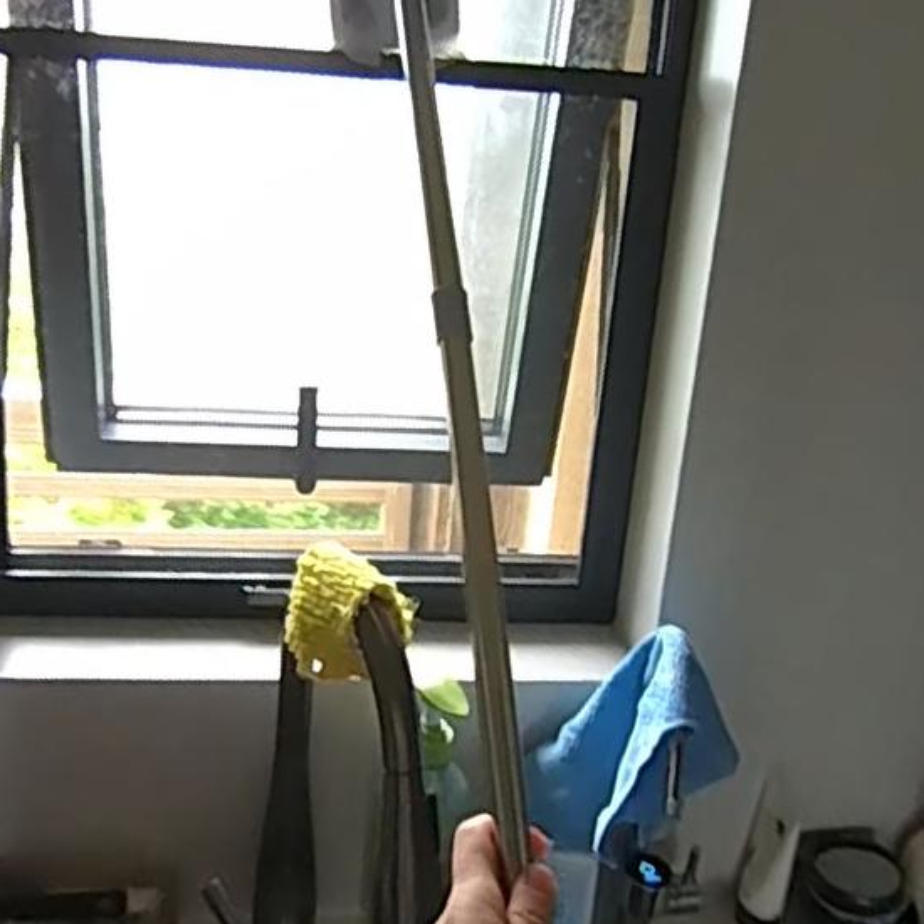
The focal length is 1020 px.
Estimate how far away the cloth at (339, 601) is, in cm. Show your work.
Edge pixels: (335, 543), (335, 681)
Real size: about 9.5 cm
Size in pixels = 681 - 543 = 138 px
Distance from the camera = focal length * real size / size in pixels = 1020 * 9.5 / 138 = 70.2 cm
